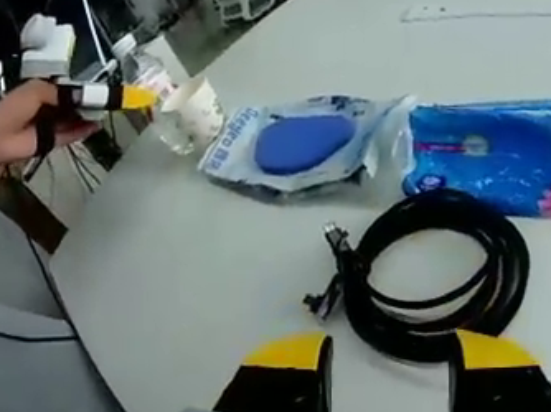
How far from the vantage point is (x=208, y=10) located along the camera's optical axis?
14.538ft

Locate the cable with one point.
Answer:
(517, 272)

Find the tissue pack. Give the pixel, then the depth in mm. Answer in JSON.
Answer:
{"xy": [495, 149], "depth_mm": 194}

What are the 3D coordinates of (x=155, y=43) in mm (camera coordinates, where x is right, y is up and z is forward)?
(-783, 926, 1862)

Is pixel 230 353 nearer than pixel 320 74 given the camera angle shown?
Yes

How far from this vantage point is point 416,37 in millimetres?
370

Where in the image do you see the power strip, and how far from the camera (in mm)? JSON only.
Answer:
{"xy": [505, 12], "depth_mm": 315}

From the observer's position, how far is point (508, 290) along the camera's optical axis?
0.469ft

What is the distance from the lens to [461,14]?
35.7 centimetres

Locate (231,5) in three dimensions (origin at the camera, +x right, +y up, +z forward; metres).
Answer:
(-0.526, 1.828, 2.887)

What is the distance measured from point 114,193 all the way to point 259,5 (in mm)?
2871

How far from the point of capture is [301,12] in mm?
681

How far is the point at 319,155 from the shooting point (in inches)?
11.45

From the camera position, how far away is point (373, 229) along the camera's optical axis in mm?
209

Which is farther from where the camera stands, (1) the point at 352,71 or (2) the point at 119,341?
(1) the point at 352,71

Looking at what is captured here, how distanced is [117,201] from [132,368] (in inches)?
11.42

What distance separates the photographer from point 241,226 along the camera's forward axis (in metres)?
0.303

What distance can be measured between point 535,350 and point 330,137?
0.233 m

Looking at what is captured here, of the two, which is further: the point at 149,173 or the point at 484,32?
the point at 149,173

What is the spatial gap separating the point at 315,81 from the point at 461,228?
0.285 metres
